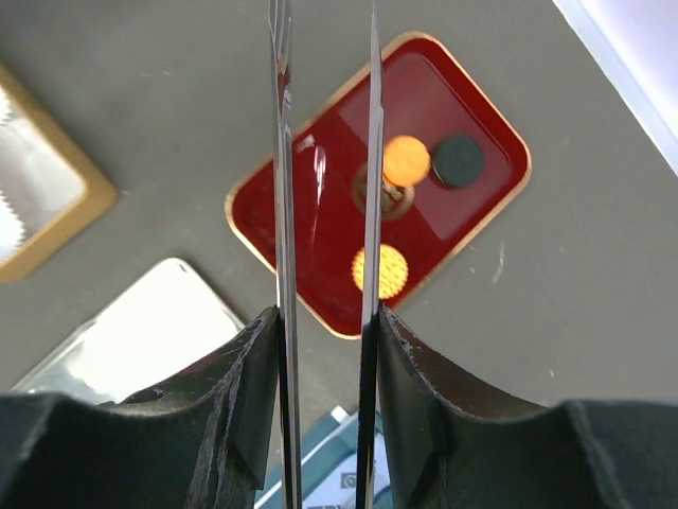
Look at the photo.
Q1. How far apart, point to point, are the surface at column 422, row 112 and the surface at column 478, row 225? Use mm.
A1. Around 113 millimetres, point to point.

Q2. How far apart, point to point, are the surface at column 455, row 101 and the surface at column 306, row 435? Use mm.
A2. Around 330 millimetres, point to point.

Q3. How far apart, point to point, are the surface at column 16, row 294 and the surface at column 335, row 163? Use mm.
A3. Around 288 millimetres, point to point.

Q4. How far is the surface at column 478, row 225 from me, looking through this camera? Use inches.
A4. About 14.5 inches.

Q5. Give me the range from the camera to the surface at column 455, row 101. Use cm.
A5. Approximately 37.7 centimetres.

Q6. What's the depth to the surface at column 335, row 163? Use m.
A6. I'd estimate 0.365 metres.

